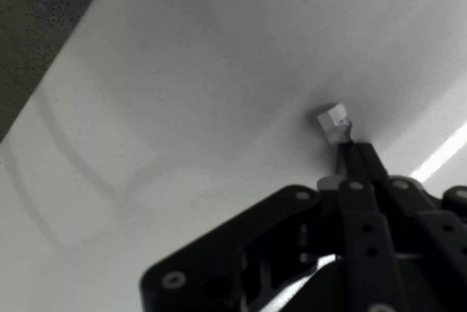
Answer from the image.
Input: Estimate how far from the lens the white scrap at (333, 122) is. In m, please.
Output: In this image, the depth of the white scrap at (333, 122) is roughly 0.162 m.
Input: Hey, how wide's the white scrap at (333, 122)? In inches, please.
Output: The width across the white scrap at (333, 122) works out to 0.5 in.
